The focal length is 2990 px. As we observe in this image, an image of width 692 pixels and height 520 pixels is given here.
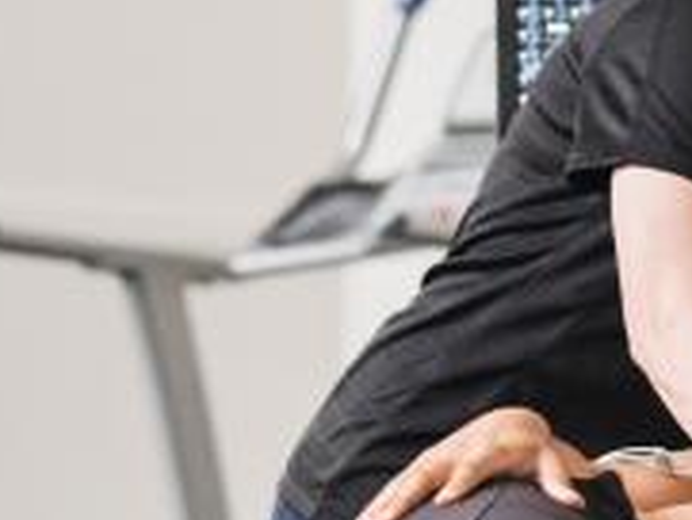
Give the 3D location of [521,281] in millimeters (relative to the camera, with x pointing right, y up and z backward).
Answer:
(116, -14, -1958)

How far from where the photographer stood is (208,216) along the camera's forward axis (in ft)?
15.8

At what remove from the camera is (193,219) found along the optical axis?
477cm

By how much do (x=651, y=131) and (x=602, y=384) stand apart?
0.76ft

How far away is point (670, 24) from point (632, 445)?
35 cm

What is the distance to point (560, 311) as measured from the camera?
76.7 inches

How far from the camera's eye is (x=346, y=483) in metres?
2.02

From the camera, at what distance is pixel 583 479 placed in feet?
6.10

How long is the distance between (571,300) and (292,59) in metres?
3.03

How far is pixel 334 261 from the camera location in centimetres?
335

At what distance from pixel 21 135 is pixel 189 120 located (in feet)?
1.17

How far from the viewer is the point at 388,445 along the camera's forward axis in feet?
6.57

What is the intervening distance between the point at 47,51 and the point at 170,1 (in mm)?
270

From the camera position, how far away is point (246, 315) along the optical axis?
488 centimetres

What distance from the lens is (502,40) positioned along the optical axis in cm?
278

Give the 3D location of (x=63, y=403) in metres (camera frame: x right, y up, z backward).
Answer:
(-0.43, -0.22, -4.57)

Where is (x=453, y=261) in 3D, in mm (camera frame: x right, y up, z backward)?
(72, -1, -2009)
